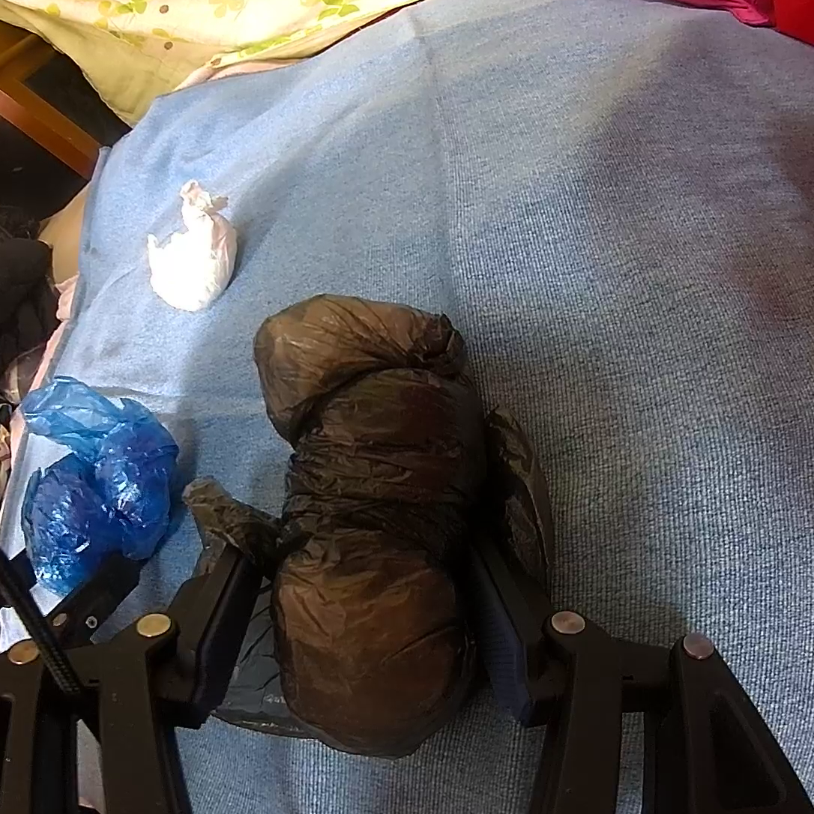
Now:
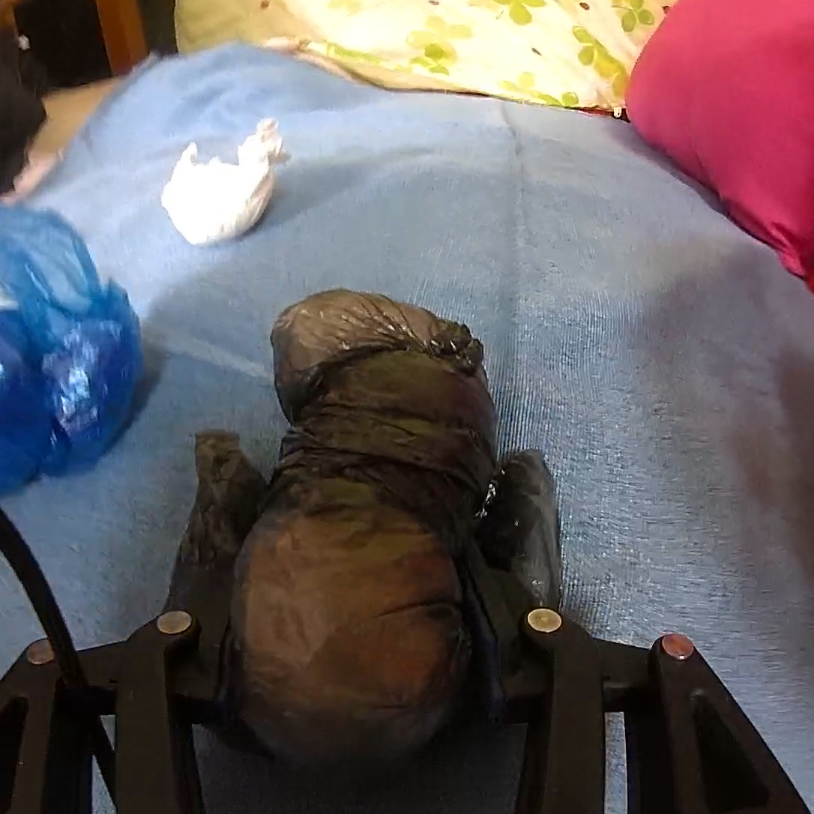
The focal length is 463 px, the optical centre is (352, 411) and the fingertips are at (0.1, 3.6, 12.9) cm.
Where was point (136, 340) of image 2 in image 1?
[153, 426]
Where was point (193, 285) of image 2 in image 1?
[206, 351]
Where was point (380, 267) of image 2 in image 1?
[334, 257]
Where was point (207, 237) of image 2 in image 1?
[200, 301]
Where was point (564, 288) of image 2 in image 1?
[495, 188]
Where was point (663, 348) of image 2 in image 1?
[619, 197]
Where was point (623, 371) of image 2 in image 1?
[578, 247]
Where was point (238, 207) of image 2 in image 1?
[210, 265]
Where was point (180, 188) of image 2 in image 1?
[160, 271]
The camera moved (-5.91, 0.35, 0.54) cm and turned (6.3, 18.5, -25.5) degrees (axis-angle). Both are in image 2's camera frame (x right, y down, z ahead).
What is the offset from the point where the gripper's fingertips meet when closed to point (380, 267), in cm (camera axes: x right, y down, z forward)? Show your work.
In image 1: (334, 257)
Lens distortion: small
Corrected for the turn = (334, 257) rotated by (-6.3, -18.5, 25.5) degrees = (245, 279)
Shift in x = 245 − 380 = -135 px
Pixels from centre = 245 − 352 = -107 px
Depth = (focal length × move right − pixels from centre × move ahead) / shift = (463 × (-5.91) − (-107) × 0.54) / (-135) = (-2736.33 − (-57.78)) / (-135) = -2678.55 / (-135) = 19.8 cm
Right of the camera ≈ 1.2 cm
Down from the camera ≈ -6.4 cm
Offset = (right, down, depth) − fingertips = (1.2, -6.4, 19.8) − (0.1, 3.6, 12.9) = (1.1, -10.0, 6.9) cm
Would closing now pinch that exact spot? no
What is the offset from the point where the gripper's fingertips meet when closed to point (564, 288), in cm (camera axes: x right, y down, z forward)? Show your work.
In image 1: (495, 188)
Lens distortion: large, but it mostly cancels out here
Corrected for the turn = (495, 188) rotated by (-6.3, -18.5, 25.5) degrees = (405, 302)
Shift in x = 405 − 564 = -159 px
Pixels from centre = 405 − 352 = 53 px
Depth = (focal length × move right − pixels from centre × move ahead) / shift = (463 × (-5.91) − 53 × 0.54) / (-159) = (-2736.33 − 28.62) / (-159) = -2764.95 / (-159) = 17.4 cm
Right of the camera ≈ 8.8 cm
Down from the camera ≈ -5.1 cm
Offset = (right, down, depth) − fingertips = (8.8, -5.1, 17.4) − (0.1, 3.6, 12.9) = (8.7, -8.7, 4.5) cm
Would closing now pinch that exact spot? no
